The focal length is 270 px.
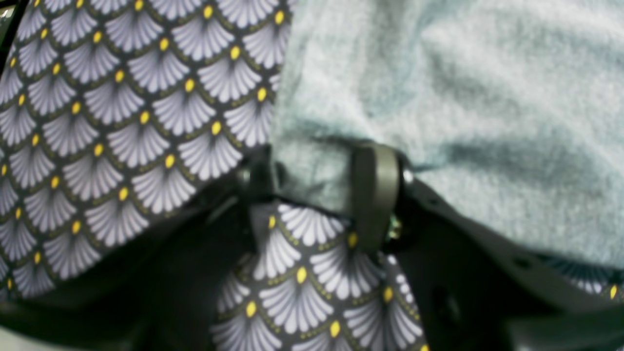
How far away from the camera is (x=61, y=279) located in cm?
13.1

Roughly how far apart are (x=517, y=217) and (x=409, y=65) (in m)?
0.082

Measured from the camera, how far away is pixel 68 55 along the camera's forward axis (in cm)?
14.3

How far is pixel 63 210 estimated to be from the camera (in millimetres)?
135

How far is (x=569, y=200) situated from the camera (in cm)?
11.1

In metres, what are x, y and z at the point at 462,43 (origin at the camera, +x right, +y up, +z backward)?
(0.068, 0.063, -0.123)

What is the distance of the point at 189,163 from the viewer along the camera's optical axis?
132 mm

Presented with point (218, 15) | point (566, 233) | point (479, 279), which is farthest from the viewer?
point (218, 15)

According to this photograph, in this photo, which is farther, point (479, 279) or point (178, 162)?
point (178, 162)

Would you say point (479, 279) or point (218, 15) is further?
point (218, 15)

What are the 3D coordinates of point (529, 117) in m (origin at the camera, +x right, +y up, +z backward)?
(0.090, 0.026, -0.111)

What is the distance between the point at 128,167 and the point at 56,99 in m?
0.059

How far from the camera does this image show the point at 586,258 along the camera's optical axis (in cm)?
10.7

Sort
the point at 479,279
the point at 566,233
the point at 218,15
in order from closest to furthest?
the point at 479,279, the point at 566,233, the point at 218,15

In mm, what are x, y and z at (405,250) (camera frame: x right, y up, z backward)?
(30, -24, -88)

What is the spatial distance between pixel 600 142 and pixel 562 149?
0.057ft

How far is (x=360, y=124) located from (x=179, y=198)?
9.5 cm

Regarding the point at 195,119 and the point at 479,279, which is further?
the point at 195,119

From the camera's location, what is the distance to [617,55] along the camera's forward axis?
4.54 inches

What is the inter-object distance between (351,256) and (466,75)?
9.8cm

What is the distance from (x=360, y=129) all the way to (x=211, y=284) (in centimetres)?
8.5

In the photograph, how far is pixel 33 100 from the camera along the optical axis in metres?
0.142

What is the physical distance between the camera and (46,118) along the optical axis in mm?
140
